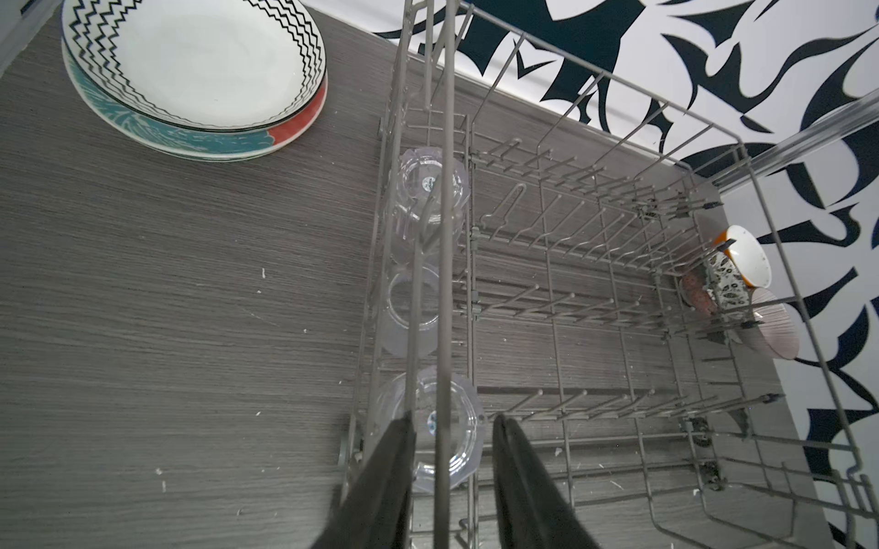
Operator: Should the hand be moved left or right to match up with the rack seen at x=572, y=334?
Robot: right
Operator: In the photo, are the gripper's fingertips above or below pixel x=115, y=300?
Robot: below
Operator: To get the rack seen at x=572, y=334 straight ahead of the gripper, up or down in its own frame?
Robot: down
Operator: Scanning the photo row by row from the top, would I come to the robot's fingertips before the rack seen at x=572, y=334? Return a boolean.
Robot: false
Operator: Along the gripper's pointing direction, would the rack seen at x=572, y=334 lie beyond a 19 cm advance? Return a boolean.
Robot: true
